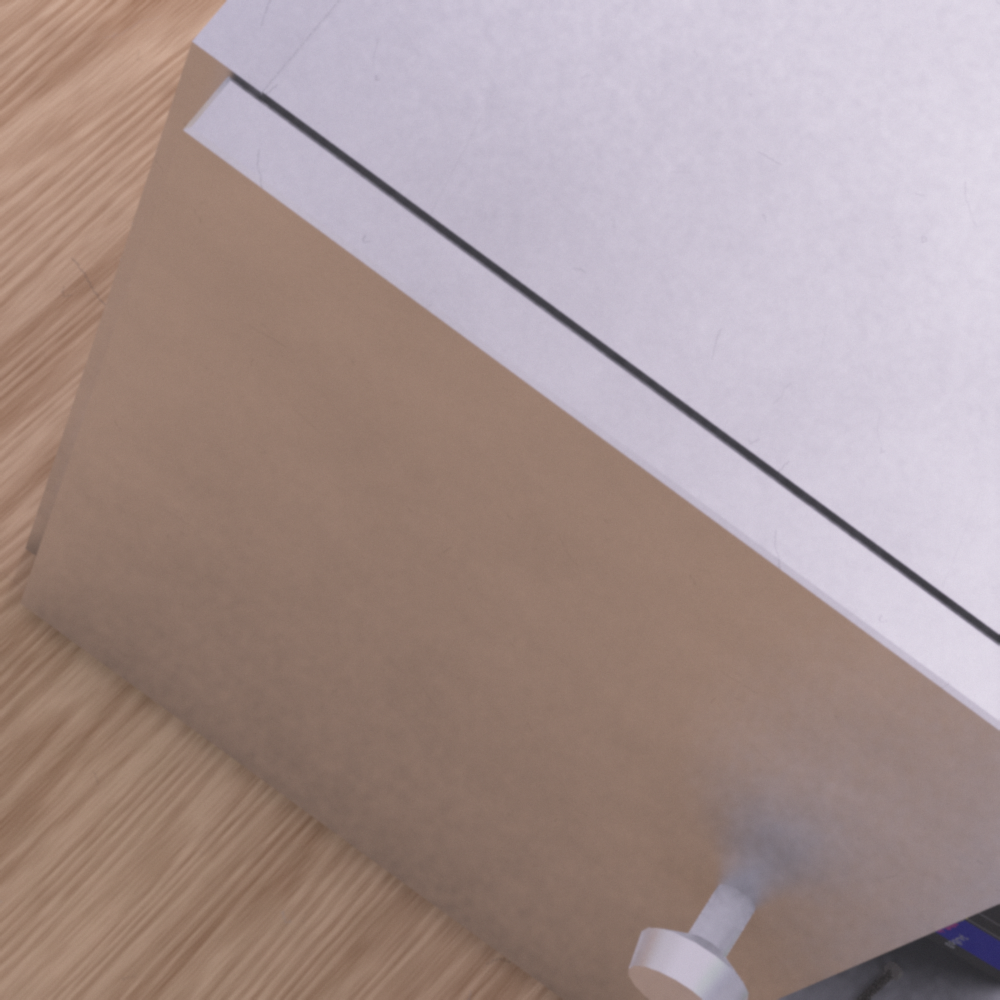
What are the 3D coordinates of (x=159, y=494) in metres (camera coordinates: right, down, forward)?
(-0.078, -0.001, 0.630)

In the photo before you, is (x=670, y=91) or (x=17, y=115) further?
(x=17, y=115)

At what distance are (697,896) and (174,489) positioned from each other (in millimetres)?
153

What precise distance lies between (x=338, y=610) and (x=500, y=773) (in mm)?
59

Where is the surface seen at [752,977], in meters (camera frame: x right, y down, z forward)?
(0.061, 0.115, 0.660)

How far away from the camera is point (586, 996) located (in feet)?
2.444

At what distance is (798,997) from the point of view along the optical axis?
0.764 metres

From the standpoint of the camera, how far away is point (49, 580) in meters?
0.725

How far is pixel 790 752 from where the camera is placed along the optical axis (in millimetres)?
546

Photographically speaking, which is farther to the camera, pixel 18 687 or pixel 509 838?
pixel 18 687

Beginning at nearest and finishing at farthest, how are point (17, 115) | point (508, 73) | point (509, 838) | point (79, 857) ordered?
point (508, 73) < point (509, 838) < point (79, 857) < point (17, 115)

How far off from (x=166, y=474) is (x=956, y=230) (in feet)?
0.640

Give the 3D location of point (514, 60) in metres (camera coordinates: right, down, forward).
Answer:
(0.003, -0.081, 0.505)

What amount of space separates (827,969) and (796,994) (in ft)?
0.459

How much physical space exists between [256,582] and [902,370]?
0.630 ft

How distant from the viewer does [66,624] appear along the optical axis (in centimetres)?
74.6

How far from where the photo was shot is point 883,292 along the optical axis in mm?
510

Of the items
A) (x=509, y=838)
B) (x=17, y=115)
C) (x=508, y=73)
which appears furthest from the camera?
(x=17, y=115)

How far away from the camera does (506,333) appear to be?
0.487m

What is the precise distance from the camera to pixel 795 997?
764 millimetres

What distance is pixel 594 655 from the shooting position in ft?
1.847

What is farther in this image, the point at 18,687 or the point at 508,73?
the point at 18,687
